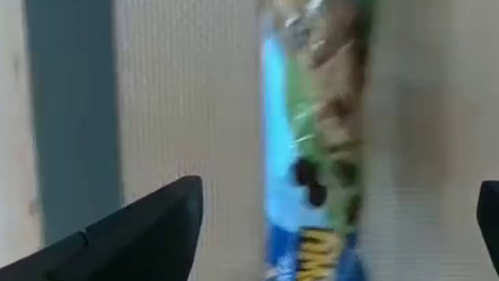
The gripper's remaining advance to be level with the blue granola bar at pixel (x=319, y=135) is 2.3 centimetres.
